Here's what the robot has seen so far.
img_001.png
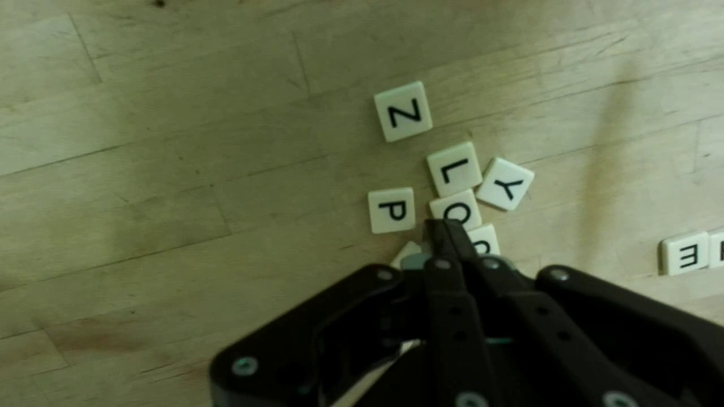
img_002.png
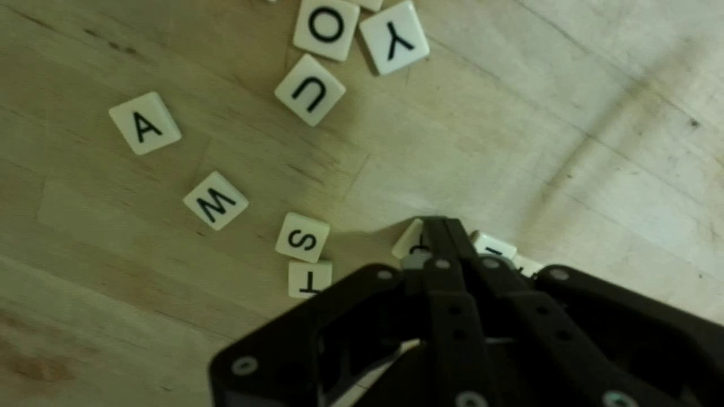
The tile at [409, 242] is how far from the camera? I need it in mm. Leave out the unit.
177

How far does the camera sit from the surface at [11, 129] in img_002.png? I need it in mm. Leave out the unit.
155

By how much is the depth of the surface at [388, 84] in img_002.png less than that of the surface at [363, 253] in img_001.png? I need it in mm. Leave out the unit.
35

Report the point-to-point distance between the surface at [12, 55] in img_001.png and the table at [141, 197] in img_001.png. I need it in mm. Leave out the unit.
63

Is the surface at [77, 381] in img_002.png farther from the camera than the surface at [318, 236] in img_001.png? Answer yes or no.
Yes.

